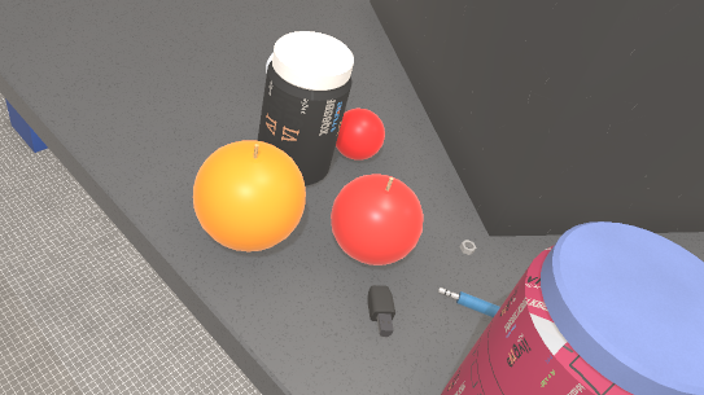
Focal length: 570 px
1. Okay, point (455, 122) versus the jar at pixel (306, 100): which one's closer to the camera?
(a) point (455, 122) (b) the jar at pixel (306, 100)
(b) the jar at pixel (306, 100)
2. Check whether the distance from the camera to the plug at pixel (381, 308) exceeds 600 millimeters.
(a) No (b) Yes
(a) No
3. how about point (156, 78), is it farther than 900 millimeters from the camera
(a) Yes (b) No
(b) No
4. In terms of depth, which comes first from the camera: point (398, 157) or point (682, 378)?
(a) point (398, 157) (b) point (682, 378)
(b) point (682, 378)
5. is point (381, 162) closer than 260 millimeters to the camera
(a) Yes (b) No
(b) No
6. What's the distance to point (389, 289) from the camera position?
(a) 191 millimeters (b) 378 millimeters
(b) 378 millimeters
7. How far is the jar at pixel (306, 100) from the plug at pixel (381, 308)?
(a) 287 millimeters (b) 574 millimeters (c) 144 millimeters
(c) 144 millimeters
